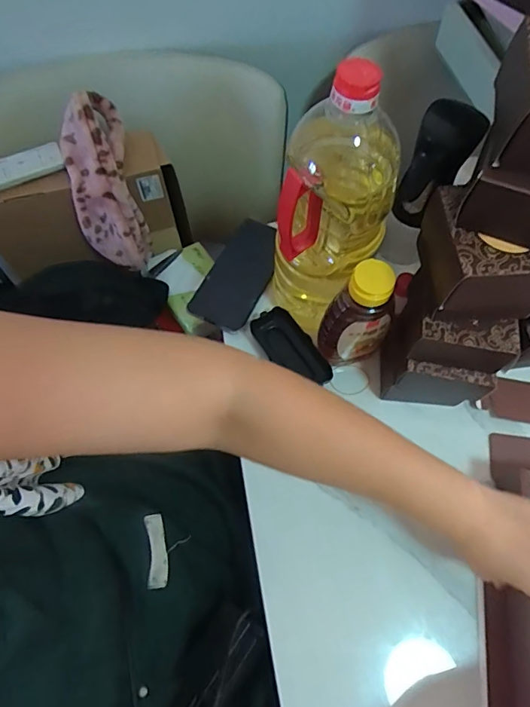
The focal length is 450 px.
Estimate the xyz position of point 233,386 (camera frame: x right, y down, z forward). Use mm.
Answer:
(-22, 23, 309)

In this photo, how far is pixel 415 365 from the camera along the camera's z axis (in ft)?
1.44

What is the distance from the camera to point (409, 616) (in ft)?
1.44

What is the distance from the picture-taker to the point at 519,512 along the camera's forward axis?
367 millimetres

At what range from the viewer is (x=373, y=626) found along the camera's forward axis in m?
0.45

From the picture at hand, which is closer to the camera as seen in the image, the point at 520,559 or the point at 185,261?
the point at 520,559

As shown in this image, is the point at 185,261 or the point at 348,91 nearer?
the point at 348,91

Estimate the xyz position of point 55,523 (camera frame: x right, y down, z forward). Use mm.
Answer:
(-194, 157, 415)

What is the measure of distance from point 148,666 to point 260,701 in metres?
0.12

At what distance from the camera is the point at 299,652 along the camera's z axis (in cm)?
45.0

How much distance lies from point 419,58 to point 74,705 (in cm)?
88.0

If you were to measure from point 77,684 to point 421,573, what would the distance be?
0.33 metres

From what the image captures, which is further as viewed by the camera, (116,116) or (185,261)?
(185,261)

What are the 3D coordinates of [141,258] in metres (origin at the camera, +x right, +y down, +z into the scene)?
(-0.181, -0.139, 0.655)

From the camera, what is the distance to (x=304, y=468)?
35.0cm

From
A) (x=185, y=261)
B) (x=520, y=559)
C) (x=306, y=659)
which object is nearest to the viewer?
(x=520, y=559)

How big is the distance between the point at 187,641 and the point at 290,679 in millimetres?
108

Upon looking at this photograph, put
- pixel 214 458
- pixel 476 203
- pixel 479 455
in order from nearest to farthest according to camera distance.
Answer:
pixel 476 203 < pixel 479 455 < pixel 214 458

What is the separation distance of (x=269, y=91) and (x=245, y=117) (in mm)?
55

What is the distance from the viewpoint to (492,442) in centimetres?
50.0

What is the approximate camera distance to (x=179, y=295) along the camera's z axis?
679mm

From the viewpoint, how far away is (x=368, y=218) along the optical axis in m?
0.41

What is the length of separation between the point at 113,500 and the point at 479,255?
0.42 metres
